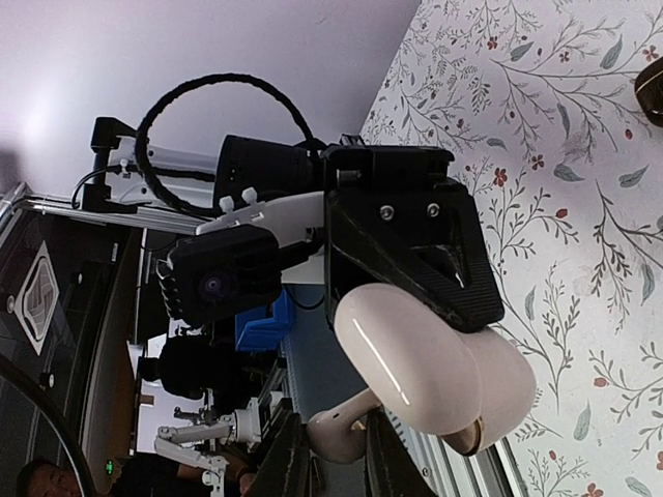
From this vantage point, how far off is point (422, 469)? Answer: Looks like 0.332 meters.
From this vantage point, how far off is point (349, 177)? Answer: Looks like 0.165 meters.
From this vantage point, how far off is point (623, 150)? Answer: Looks like 0.189 meters.
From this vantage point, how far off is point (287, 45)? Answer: Looks like 0.561 meters.
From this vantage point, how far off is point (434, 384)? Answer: Looks like 0.068 meters.
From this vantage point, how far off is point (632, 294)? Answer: Looks like 0.175 meters.
